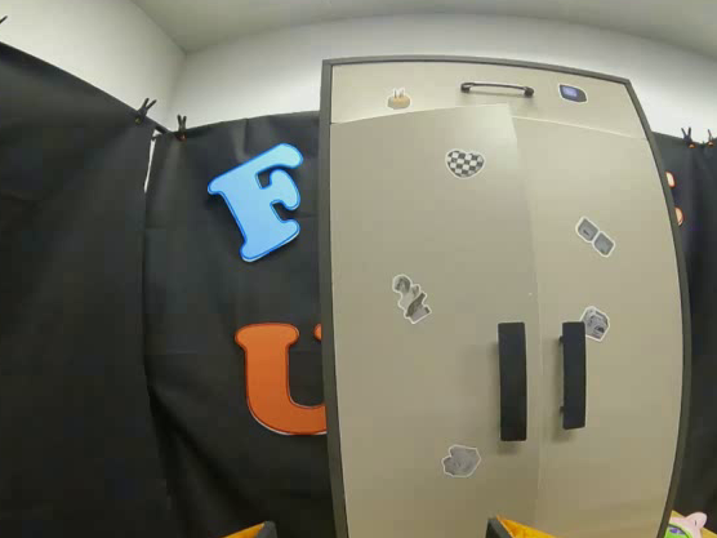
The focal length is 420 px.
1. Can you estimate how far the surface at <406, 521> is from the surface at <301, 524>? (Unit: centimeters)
~63.6 centimeters
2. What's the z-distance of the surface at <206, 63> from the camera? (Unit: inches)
The depth is 67.0 inches.
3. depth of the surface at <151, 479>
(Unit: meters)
I'd say 0.810 meters.
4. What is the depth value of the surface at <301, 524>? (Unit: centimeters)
The depth is 85.7 centimeters.
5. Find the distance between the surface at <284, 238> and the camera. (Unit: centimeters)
Close to 107.9 centimeters.
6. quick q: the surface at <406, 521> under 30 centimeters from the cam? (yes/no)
No.
